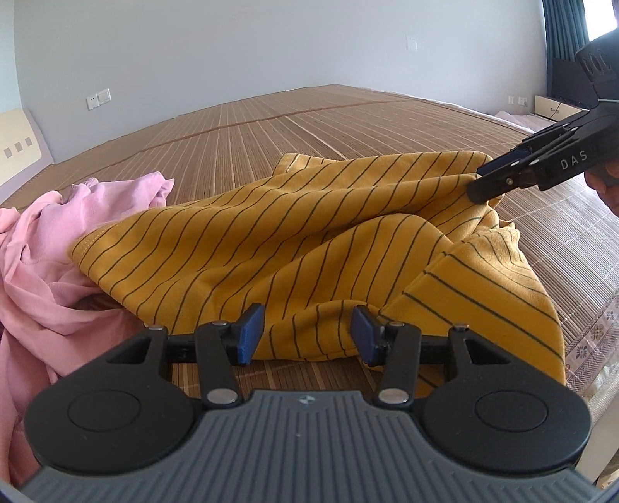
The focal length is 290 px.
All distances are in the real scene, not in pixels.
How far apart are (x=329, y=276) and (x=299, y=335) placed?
0.040 metres

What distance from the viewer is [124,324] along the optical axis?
15.9cm

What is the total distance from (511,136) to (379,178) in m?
0.447

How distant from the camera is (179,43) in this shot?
3.949 ft

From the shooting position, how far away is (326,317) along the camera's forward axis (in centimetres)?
14.9

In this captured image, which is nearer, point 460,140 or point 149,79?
point 460,140

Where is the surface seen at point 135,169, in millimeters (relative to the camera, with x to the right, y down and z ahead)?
(-379, -162, 542)

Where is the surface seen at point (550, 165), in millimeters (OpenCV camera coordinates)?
(171, -55, 144)

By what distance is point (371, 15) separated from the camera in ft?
4.472

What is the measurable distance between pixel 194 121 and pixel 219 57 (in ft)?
2.237

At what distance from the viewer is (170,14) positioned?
1.083m

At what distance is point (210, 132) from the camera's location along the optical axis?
70.3 cm

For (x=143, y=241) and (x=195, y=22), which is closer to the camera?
(x=143, y=241)

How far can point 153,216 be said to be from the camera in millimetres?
190

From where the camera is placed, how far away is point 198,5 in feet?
3.630

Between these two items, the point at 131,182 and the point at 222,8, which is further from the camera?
the point at 222,8

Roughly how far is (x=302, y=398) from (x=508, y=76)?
284.8cm

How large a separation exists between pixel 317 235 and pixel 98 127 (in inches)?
71.45

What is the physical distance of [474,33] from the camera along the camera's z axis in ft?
4.967

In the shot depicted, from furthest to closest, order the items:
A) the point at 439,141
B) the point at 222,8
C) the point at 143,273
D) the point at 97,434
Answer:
1. the point at 222,8
2. the point at 439,141
3. the point at 143,273
4. the point at 97,434

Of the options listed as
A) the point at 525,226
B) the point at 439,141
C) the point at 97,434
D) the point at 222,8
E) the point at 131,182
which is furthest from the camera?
the point at 222,8

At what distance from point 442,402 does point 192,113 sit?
1.441m

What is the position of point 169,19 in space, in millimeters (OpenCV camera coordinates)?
(-768, -1239, 1100)
